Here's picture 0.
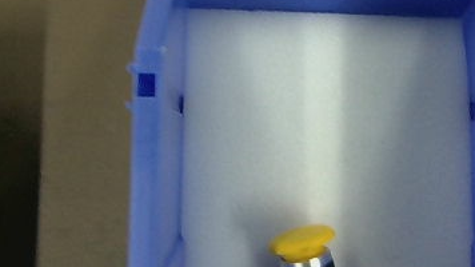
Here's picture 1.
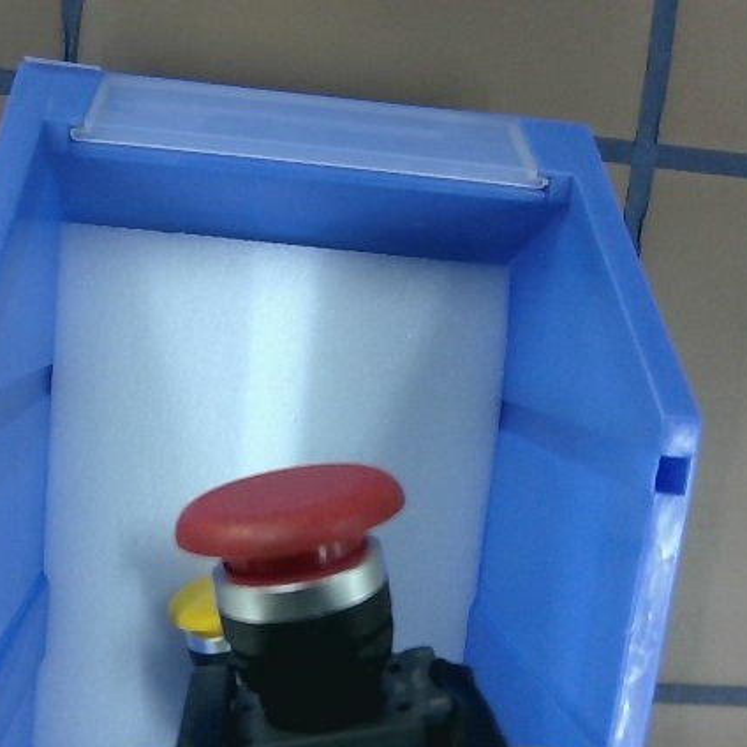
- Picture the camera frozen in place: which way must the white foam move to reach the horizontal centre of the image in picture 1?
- Right
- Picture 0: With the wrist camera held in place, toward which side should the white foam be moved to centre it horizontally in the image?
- Left
